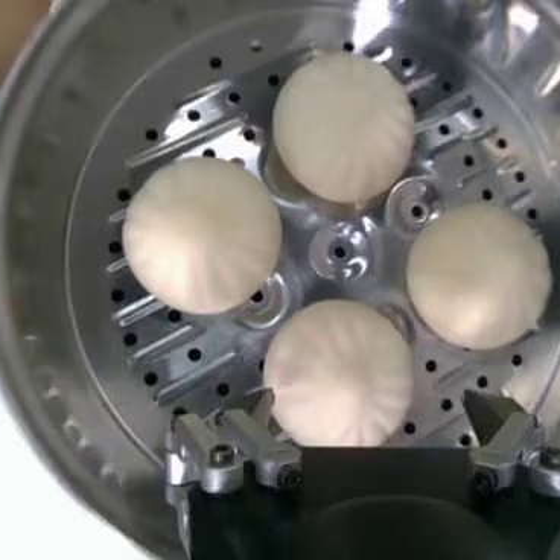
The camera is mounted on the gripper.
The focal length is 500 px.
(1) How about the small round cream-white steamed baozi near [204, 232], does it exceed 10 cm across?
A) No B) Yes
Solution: A
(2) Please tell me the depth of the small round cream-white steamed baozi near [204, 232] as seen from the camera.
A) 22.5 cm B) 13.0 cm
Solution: A
